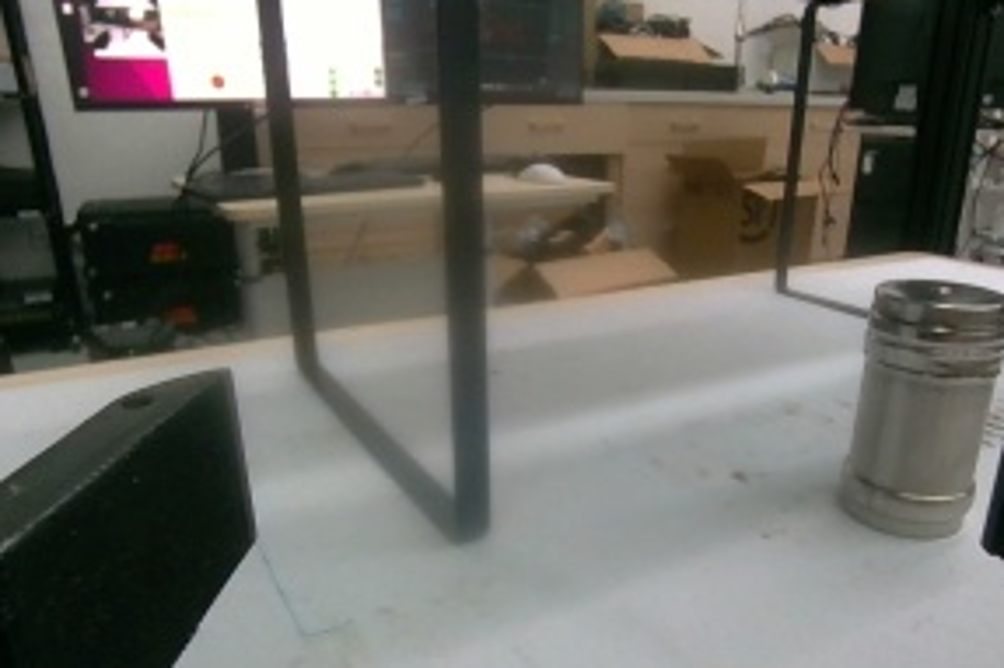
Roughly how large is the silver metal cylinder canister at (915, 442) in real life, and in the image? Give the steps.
Real size: about 8.3 cm
Endpoints: (897, 534), (947, 284)
Size in the image = sqrt((947 - 897)^2 + (534 - 284)^2) = 255 px
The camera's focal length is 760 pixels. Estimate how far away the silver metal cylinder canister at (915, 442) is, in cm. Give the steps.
Depth = focal length * real size / size in the image = 760 * 8.3 / 255 = 24.7 cm
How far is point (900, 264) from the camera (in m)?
0.689
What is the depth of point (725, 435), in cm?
32.9
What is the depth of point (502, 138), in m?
2.617
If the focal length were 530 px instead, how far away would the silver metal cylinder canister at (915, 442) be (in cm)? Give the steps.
Depth = focal length * real size / size in the image = 530 * 8.3 / 255 = 17.3 cm
